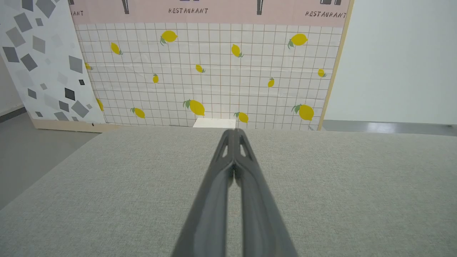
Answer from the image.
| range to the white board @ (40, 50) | 33.7 in |
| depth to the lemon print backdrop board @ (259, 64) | 32.4 in |
